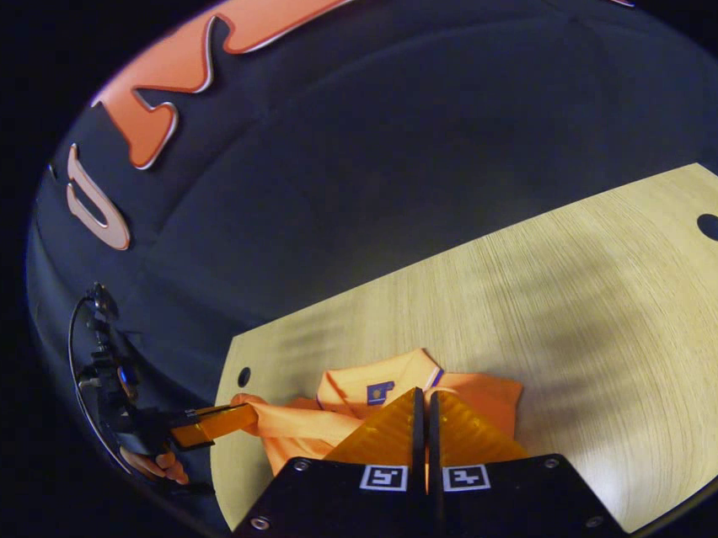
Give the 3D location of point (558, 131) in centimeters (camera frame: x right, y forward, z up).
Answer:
(18.8, 18.6, 16.5)

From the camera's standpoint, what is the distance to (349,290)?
1.491ft

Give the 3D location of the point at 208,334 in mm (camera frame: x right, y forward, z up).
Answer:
(-383, 582, -172)

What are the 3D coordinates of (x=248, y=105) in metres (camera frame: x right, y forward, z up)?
(-0.119, 0.200, 0.175)

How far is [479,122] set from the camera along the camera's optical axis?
201 mm

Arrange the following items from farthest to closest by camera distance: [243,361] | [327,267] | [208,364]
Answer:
1. [208,364]
2. [243,361]
3. [327,267]

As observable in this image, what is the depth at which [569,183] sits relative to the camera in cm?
23.6

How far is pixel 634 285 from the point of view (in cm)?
15.6

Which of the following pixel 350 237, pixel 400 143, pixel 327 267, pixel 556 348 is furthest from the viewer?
pixel 327 267

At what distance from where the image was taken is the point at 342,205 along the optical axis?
12.07 inches

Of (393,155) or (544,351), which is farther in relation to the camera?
(393,155)

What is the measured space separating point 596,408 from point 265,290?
495mm

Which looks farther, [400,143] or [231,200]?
[231,200]

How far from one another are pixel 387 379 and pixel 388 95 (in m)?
0.328

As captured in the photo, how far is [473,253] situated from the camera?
0.333 metres

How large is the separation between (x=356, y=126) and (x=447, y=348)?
268 millimetres

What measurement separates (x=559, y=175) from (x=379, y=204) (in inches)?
8.49

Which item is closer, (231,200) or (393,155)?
(393,155)

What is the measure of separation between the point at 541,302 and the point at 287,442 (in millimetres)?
339

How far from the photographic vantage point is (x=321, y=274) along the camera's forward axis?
0.421 meters

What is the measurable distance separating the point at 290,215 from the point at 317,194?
0.051 m

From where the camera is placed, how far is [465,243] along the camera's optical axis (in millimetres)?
350

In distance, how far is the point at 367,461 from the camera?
0.239 ft
